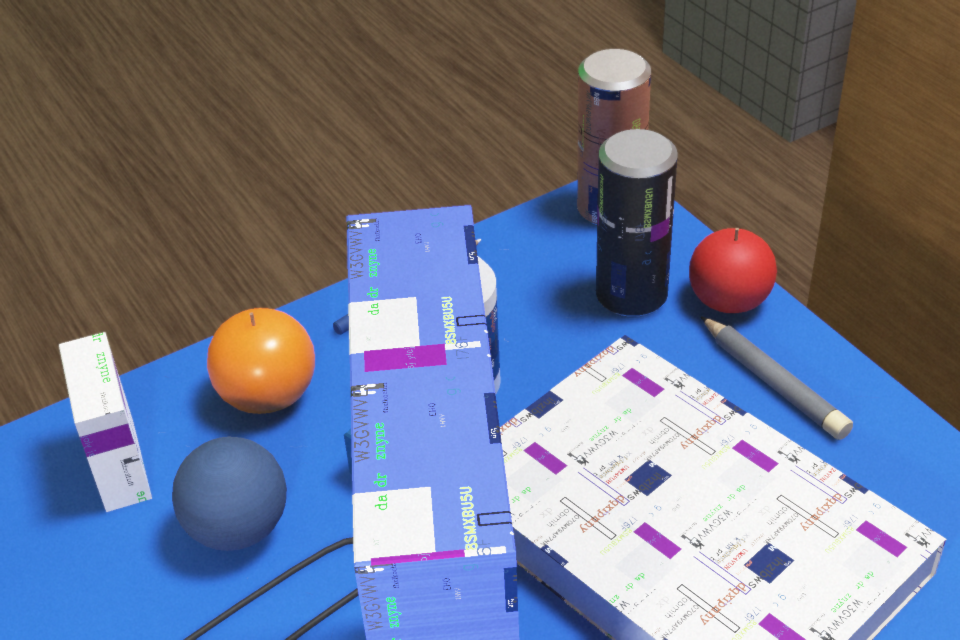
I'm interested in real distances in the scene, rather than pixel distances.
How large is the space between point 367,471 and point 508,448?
1.200ft

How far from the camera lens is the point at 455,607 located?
1.626 ft

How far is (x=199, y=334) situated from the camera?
210.9 cm

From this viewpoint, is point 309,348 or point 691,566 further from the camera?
point 309,348

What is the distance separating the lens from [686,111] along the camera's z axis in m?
2.491

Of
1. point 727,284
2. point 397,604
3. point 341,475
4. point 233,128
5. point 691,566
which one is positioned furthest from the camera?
point 233,128

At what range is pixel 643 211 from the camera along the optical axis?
0.928m

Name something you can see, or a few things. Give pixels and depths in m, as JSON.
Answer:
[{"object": "marker", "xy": [780, 380], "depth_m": 0.928}, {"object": "book", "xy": [698, 515], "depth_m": 0.820}]

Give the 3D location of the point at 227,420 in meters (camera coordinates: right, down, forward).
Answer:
(-0.173, 0.069, 0.941)

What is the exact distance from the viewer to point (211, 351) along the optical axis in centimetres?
91.6

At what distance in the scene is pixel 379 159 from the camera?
2.423 m

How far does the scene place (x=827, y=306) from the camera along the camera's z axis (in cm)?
142.1

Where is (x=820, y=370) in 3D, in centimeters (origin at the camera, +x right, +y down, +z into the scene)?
(23.6, 3.5, 95.2)

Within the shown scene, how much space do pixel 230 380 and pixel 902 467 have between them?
17.35 inches

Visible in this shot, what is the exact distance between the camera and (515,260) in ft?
3.451

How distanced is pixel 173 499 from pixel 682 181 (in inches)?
64.35

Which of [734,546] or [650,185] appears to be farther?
[650,185]

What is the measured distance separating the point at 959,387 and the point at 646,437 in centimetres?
54.7
